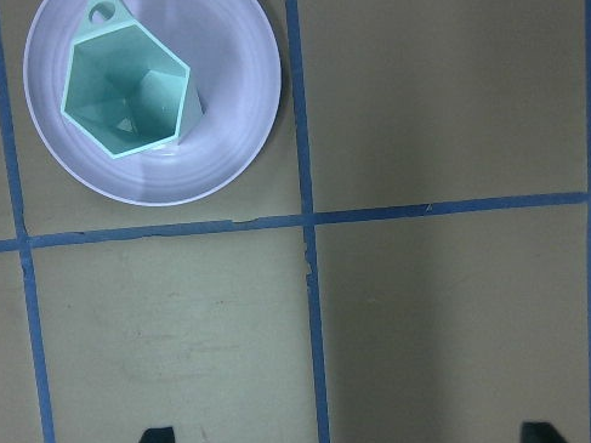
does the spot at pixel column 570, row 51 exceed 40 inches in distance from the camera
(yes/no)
No.
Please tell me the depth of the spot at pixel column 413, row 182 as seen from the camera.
Depth: 18.7 inches.
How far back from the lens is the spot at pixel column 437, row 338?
That's 19.2 inches.
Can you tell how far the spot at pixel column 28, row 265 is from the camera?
The depth is 19.0 inches.
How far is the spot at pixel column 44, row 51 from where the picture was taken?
Its depth is about 17.7 inches.
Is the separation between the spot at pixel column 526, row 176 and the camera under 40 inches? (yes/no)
Yes.
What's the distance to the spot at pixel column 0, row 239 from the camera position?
It's about 19.0 inches away.
